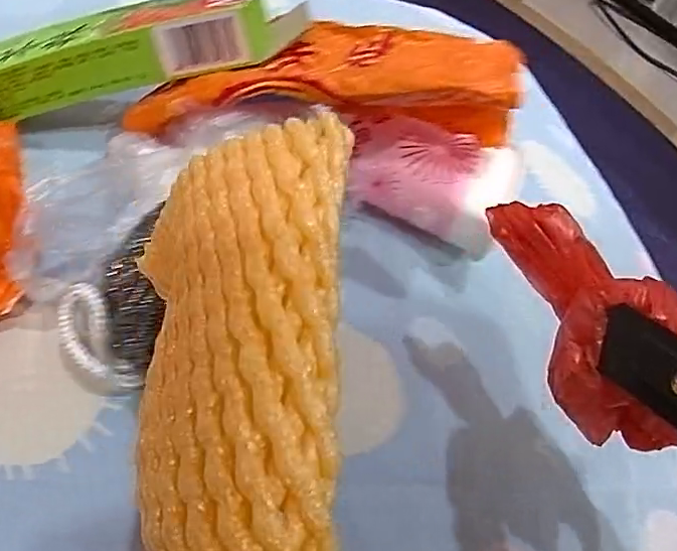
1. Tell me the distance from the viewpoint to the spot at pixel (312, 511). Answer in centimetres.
The depth is 8.0 centimetres.
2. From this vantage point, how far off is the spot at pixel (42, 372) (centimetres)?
That's 18.0 centimetres.
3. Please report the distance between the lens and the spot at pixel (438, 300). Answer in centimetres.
Depth: 26.3 centimetres.
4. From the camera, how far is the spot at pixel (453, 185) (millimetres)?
The depth is 246 millimetres.
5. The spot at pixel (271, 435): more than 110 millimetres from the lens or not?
Nope.
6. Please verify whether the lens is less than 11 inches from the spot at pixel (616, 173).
Nope.
